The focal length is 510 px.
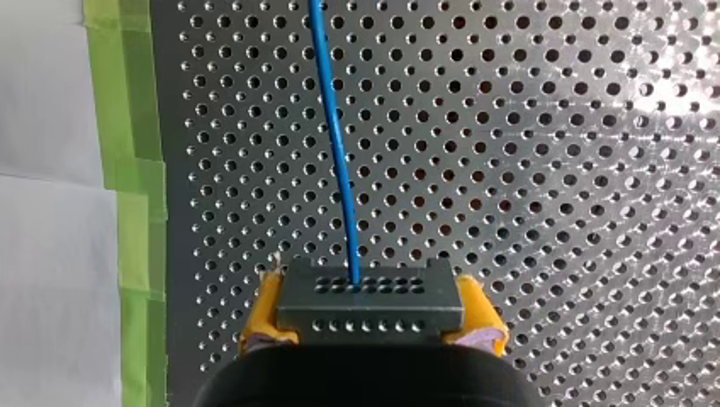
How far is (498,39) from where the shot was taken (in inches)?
13.10

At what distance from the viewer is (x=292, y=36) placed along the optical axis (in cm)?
35.2

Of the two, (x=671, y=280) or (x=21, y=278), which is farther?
(x=21, y=278)

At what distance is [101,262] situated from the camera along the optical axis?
41.9 cm

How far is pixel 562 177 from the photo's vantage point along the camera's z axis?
1.140 feet

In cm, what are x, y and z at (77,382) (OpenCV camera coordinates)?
(-25.3, 14.7, 45.6)

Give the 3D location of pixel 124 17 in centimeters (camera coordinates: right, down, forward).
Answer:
(-16.9, -14.3, 36.5)

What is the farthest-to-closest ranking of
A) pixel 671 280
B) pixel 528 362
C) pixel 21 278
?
pixel 21 278
pixel 528 362
pixel 671 280

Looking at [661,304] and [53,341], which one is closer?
[661,304]

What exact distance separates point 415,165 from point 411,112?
3.6 cm

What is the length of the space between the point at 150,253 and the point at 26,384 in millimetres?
199

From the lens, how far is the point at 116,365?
0.442 metres

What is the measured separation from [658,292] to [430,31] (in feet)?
0.782

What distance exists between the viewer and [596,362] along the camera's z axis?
1.233 feet

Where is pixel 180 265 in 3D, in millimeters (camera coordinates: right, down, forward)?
(-144, 38, 407)

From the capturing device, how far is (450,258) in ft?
1.225

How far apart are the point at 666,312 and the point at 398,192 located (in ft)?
0.675

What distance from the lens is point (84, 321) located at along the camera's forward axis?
0.438 m

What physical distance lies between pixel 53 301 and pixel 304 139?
0.877 feet

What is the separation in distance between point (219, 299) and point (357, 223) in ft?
0.427

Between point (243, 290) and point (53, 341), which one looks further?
point (53, 341)

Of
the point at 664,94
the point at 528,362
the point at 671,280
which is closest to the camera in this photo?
the point at 664,94

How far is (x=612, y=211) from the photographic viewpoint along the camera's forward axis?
0.348 meters
